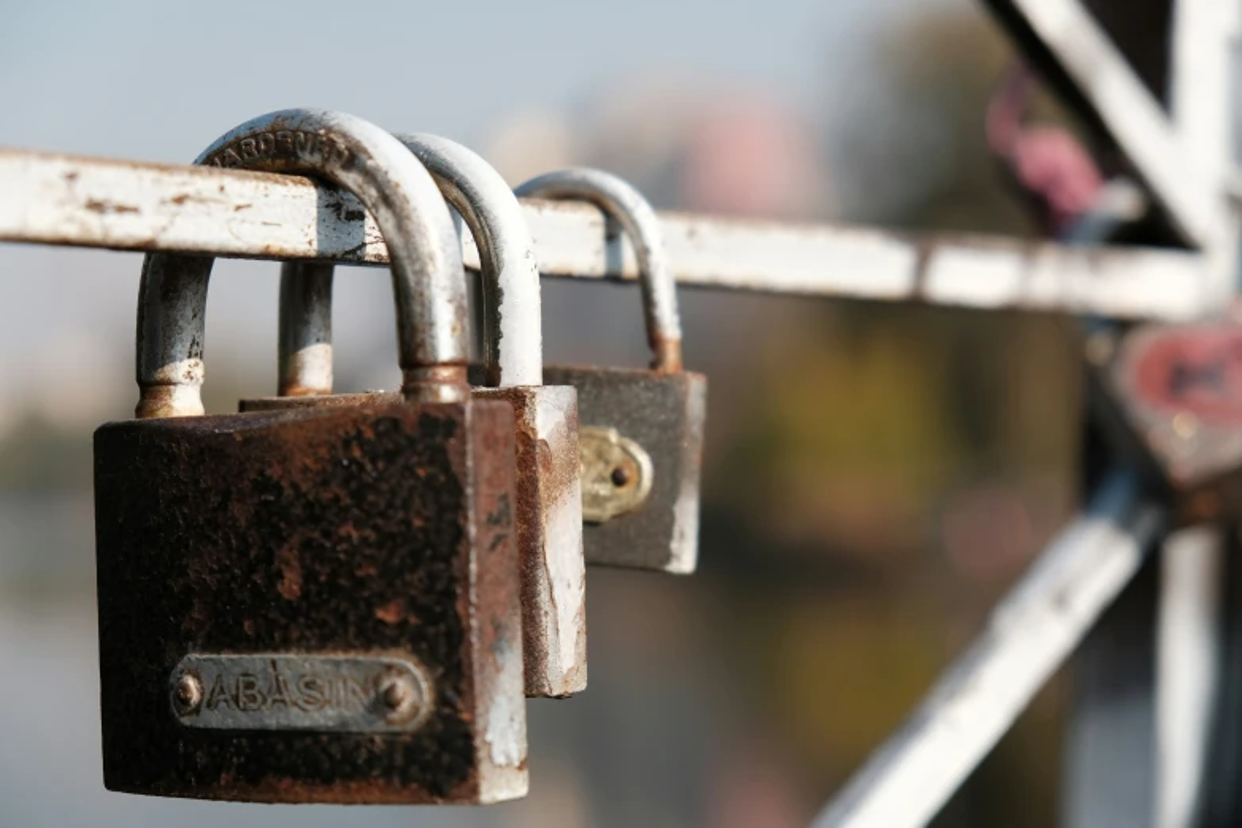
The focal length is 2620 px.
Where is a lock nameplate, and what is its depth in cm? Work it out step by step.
Location: (302, 692)
Opposite edges: (168, 689), (432, 698)
Size in the image = √((432 − 168)² + (698 − 689)²) = 264 px
True size ≈ 3.6 cm
Distance from the camera = focal length × true size ÷ size in the image = 2620 × 3.6 ÷ 264 = 35.7 cm
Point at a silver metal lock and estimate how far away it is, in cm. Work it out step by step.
Location: (503, 383)
Opposite edges: (398, 135), (584, 687)
Size in the image = √((584 − 398)² + (687 − 135)²) = 582 px
True size ≈ 8.7 cm
Distance from the camera = focal length × true size ÷ size in the image = 2620 × 8.7 ÷ 582 = 39.2 cm
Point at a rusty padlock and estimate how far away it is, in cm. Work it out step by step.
Location: (314, 543)
Opposite edges: (305, 800), (329, 115)
Size in the image = √((329 − 305)² + (800 − 115)²) = 685 px
True size ≈ 9.6 cm
Distance from the camera = focal length × true size ÷ size in the image = 2620 × 9.6 ÷ 685 = 36.7 cm
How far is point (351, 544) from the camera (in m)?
0.361
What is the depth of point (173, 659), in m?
0.375
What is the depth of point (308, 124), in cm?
37.3
